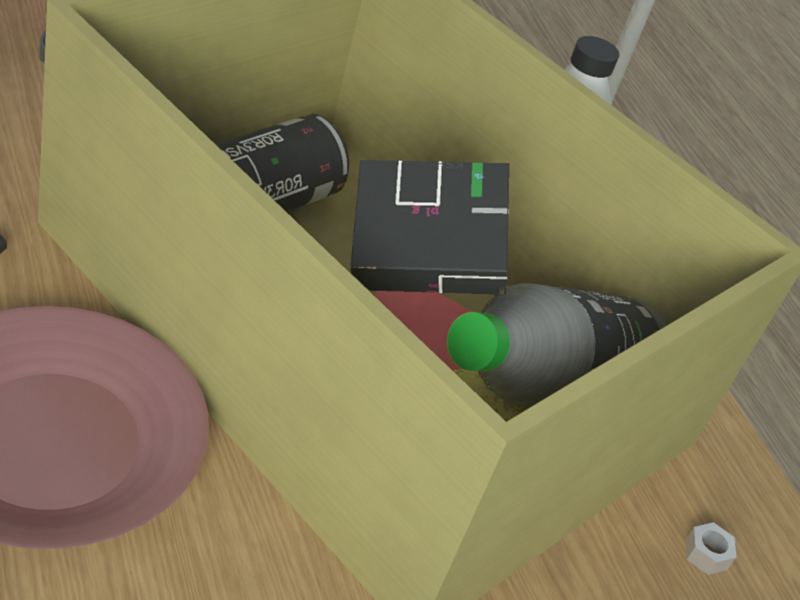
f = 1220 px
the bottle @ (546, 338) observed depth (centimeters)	64.3
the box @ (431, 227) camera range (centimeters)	66.0
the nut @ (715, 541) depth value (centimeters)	74.4
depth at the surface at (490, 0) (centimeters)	294.3
